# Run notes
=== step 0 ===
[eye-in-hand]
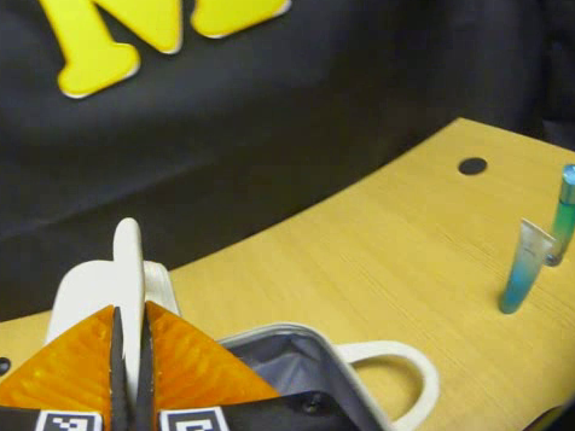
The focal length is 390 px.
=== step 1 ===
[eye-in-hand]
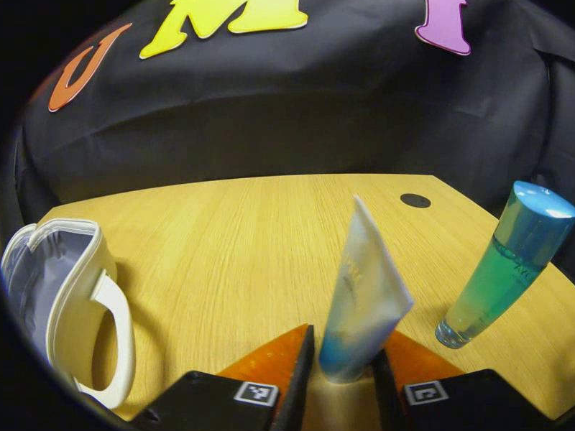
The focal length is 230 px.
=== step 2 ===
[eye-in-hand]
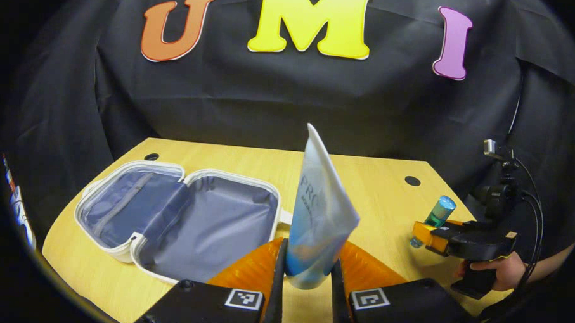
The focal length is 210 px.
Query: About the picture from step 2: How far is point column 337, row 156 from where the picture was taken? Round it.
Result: 63 cm from the camera.
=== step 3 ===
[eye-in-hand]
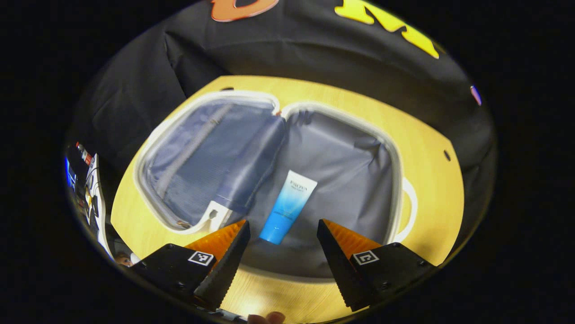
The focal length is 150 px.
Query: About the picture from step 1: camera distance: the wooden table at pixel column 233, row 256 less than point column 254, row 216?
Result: Yes.
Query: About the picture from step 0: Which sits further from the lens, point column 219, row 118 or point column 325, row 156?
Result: I'd go with point column 325, row 156.
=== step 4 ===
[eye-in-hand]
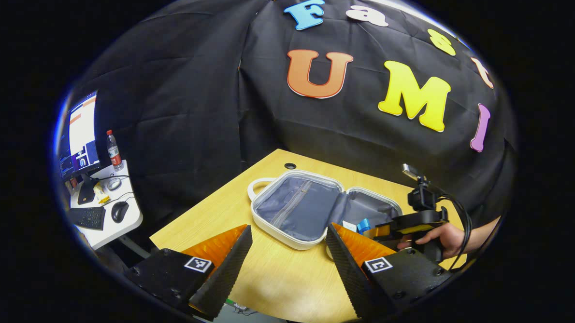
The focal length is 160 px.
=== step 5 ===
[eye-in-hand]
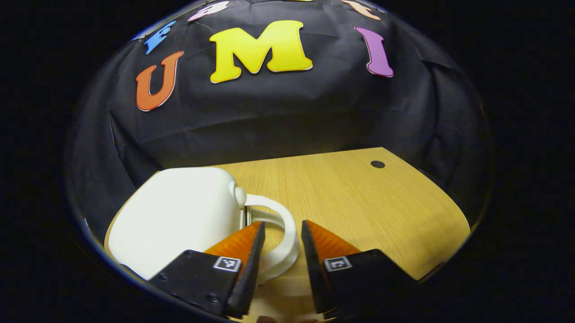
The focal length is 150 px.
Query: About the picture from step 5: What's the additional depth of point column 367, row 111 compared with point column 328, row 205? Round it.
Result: 16 cm.
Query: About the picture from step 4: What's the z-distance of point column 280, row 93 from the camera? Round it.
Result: Close to 65 cm.
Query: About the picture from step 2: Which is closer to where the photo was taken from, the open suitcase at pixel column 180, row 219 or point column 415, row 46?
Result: The closer one is the open suitcase at pixel column 180, row 219.
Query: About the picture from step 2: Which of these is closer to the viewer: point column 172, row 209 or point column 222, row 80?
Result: The closer one is point column 172, row 209.
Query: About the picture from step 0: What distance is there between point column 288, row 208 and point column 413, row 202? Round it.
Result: They're about 21 cm apart.
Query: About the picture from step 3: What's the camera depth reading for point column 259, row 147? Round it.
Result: 18 cm, roughly.
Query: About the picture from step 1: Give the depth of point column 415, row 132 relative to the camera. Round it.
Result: Maybe 38 cm.
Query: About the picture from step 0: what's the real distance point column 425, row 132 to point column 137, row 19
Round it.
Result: Looks like 58 cm.
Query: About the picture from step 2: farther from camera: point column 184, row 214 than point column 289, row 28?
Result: No.
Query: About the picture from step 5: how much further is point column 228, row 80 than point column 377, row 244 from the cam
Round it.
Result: Point column 228, row 80 sits 19 cm further back.
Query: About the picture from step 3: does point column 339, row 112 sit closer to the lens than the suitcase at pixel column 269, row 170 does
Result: No.
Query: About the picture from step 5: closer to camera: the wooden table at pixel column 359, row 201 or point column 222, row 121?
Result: Going with the wooden table at pixel column 359, row 201.
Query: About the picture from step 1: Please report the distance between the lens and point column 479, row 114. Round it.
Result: 33 cm or so.
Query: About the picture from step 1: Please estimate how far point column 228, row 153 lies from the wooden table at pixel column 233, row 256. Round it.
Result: It comes to 25 cm.
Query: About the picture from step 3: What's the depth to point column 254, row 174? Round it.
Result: 16 cm or so.
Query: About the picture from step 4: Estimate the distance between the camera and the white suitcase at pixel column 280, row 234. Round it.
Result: Somewhere near 28 cm.
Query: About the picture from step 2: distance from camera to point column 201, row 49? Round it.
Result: Its depth is about 48 cm.
